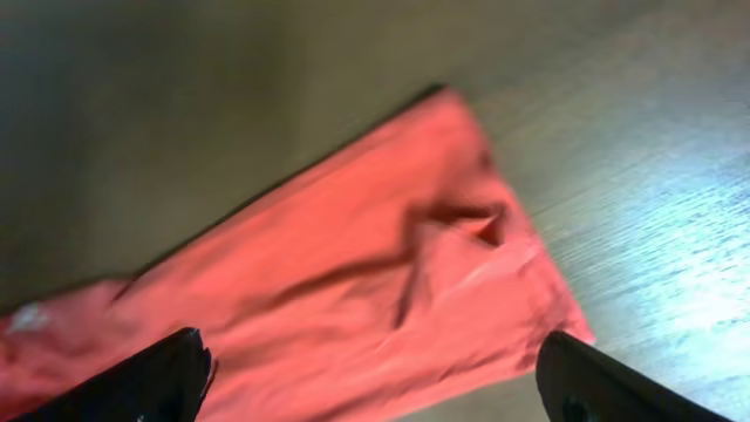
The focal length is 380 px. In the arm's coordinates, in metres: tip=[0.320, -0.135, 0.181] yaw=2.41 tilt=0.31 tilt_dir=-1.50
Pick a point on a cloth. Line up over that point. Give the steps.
Cloth: at (373, 298)
Going straight down, the gripper lands at: (430, 205)
Offset right in the image ≈ -0.042 m
Offset up in the image ≈ -0.076 m
Image right, in the arm's axes = (cos(yaw), sin(yaw)) = (cos(2.41), sin(2.41)) = (-0.744, 0.668)
Image up, in the arm's axes = (-sin(yaw), cos(yaw)) = (-0.668, -0.744)
Move = offset right × image right + offset up × image up = -0.042 × (-0.744, 0.668) + (-0.076) × (-0.668, -0.744) = (0.082, 0.028) m
Goal = tip + move = (0.320, -0.135) + (0.082, 0.028) = (0.402, -0.107) m
Length of the move = √(0.082² + 0.028²) = 0.087 m
Lined up to begin with (within 0.02 m)? 0.087 ≥ 0.02, so no
